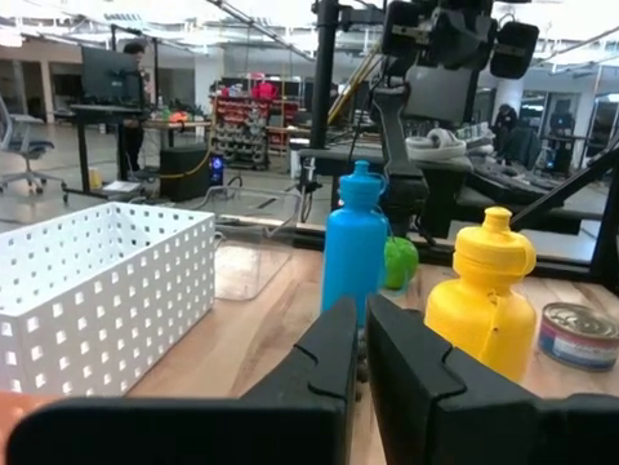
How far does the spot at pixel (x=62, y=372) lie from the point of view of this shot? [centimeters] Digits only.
29.0
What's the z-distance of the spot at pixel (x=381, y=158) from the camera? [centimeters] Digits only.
103.4
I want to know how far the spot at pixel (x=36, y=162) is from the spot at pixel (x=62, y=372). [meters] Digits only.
5.929
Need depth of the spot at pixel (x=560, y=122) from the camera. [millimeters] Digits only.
4399
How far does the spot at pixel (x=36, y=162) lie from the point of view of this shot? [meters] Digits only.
5.206
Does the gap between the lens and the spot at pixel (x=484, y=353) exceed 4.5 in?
Yes
